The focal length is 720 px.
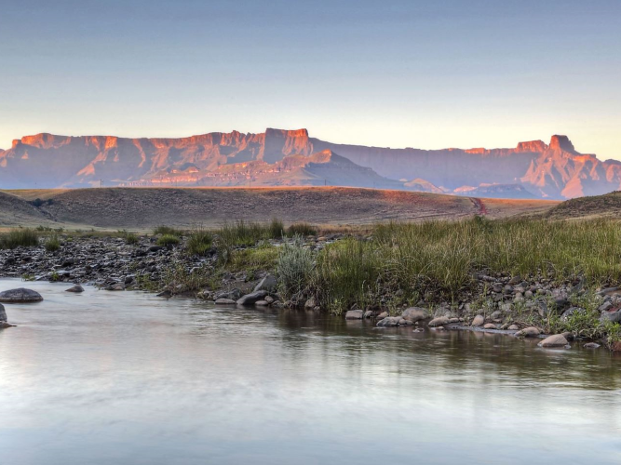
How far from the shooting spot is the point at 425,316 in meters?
12.8

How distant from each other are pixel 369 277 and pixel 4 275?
42.4ft

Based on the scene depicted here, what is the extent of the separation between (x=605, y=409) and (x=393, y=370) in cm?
252

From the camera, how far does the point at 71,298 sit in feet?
53.2

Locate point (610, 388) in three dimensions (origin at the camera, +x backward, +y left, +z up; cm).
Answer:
(-813, -330, -172)

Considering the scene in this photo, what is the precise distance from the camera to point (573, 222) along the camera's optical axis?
67.9ft

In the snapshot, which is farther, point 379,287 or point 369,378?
point 379,287

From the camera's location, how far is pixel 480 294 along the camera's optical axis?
13.3 m

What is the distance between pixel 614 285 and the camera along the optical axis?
42.1 ft

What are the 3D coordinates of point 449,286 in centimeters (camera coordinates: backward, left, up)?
(-1357, -258, -102)

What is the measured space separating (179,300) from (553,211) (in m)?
38.8

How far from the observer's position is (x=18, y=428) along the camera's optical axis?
246 inches

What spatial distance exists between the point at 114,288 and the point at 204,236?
5.69m

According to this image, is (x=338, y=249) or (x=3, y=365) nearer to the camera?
(x=3, y=365)

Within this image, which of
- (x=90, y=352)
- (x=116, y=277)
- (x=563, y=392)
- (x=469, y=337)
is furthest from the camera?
(x=116, y=277)

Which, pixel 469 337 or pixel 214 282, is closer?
pixel 469 337

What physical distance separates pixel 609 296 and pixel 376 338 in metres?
4.15

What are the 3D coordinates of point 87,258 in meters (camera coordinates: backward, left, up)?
(-24.84, 7.79, -0.90)

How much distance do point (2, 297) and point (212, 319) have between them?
17.6ft

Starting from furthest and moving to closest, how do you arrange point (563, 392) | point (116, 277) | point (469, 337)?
point (116, 277)
point (469, 337)
point (563, 392)

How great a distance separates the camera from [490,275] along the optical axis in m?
14.4

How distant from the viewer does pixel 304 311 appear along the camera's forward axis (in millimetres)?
14788

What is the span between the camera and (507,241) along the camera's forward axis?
15459mm
